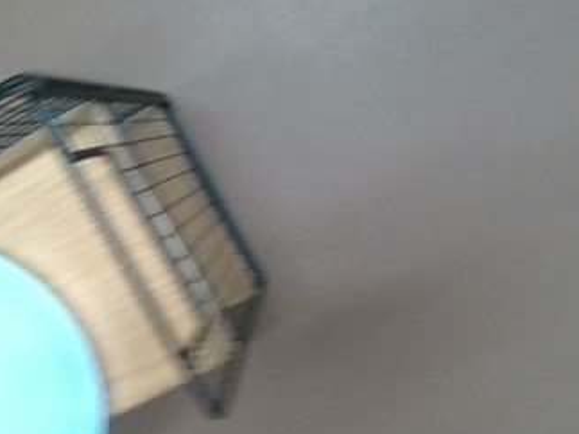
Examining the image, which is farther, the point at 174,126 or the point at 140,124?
the point at 174,126

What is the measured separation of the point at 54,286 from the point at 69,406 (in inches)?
2.59

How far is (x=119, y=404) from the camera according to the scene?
0.373 meters

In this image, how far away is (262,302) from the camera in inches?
20.76

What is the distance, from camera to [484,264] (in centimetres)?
51.5

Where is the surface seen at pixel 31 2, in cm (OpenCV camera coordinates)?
(-18.5, -15.2, 50.3)

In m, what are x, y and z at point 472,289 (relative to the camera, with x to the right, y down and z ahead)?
(0.135, 0.055, 0.518)

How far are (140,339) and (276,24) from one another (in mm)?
249

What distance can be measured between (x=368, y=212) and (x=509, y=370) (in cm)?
16.3

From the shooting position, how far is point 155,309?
36.4 cm

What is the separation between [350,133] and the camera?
506 mm

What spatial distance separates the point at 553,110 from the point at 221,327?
28.8 centimetres

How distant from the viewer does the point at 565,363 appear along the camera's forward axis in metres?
0.523

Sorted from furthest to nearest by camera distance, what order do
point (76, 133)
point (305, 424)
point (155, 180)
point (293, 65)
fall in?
point (305, 424), point (293, 65), point (155, 180), point (76, 133)

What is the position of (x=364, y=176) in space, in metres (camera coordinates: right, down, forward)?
(0.054, -0.028, 0.510)

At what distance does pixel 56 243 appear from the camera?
36.2cm

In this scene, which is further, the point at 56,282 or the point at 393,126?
the point at 393,126

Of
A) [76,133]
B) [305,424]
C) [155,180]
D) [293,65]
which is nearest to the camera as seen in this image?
[76,133]

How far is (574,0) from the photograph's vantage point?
0.487 metres

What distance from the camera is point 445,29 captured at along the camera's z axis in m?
0.494

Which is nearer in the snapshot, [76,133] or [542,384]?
[76,133]

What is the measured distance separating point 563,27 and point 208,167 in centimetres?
26.2

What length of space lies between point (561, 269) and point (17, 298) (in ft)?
1.234
